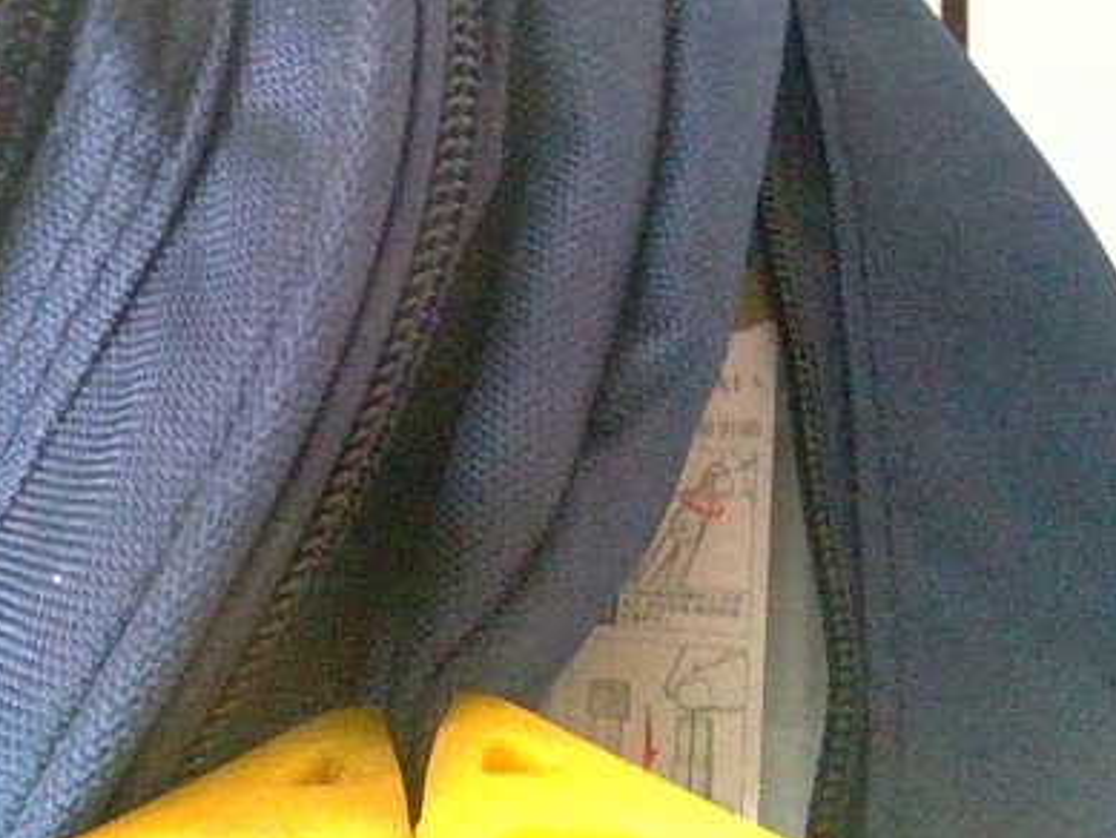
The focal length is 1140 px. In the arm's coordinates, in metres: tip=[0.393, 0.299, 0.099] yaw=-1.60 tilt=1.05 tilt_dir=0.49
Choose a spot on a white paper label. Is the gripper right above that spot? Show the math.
White paper label: at (692, 604)
Spot straight below the gripper: (414, 772)
Offset right in the picture ≈ -0.001 m
Offset up in the picture ≈ 0.021 m
Picture right, in the arm's axes = (cos(yaw), sin(yaw)) = (cos(-1.60), sin(-1.60)) = (-0.029, -1.000)
Picture up, in the arm's axes = (-sin(yaw), cos(yaw)) = (1.000, -0.029)
Move = offset right × picture right + offset up × picture up = -0.001 × (-0.029, -1.000) + 0.021 × (1.000, -0.029) = (0.021, 0.000) m
Goal = tip + move = (0.393, 0.299) + (0.021, 0.000) = (0.414, 0.299) m
Distance to move = √(0.021² + 0.000²) = 0.021 m
Lined up (within 0.02 m)? 0.021 ≥ 0.02, so no
